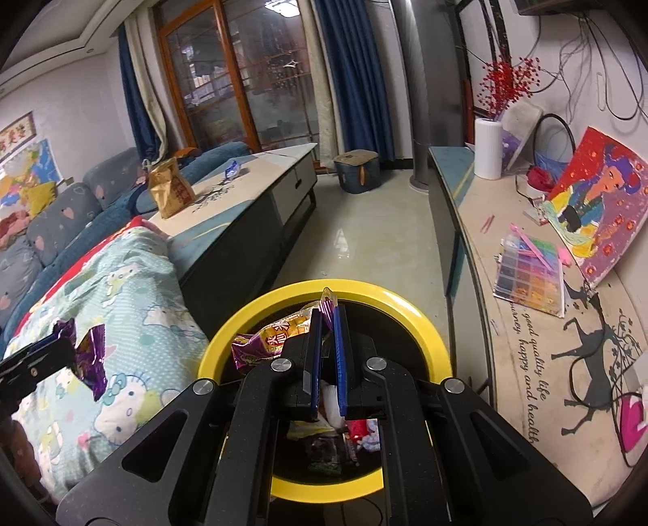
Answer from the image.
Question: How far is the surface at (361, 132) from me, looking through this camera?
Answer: 171.9 centimetres

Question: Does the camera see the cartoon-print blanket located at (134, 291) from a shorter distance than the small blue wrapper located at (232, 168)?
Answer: Yes

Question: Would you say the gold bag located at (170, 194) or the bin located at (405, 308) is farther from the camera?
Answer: The gold bag

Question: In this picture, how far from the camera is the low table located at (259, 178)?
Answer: 109.2 centimetres

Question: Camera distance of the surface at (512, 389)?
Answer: 22.0 centimetres

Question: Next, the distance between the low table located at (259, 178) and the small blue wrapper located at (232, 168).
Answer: 22.8 centimetres

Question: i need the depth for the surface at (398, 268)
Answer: 107.4 centimetres

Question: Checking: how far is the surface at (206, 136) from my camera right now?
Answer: 241.9 centimetres

